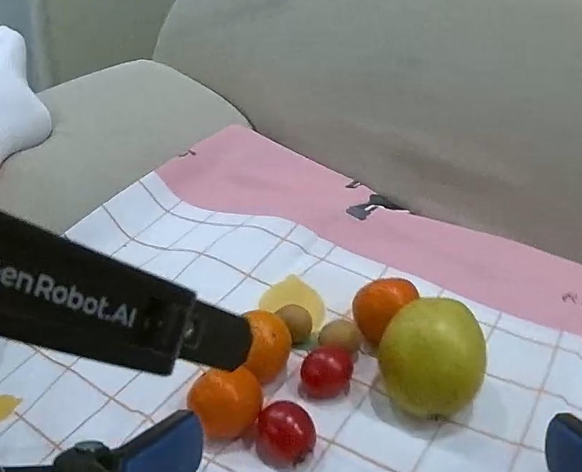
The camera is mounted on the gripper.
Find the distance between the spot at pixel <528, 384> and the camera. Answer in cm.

30.6 cm

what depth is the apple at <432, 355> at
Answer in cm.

27.1 cm

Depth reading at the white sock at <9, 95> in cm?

50.0 cm

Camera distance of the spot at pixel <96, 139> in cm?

54.6 cm

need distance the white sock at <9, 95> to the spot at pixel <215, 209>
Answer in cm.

26.3 cm

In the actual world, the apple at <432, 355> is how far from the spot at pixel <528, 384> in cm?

8.8 cm

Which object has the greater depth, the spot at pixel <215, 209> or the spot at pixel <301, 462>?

The spot at pixel <215, 209>

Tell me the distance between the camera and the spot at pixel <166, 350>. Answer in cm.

11.2 cm

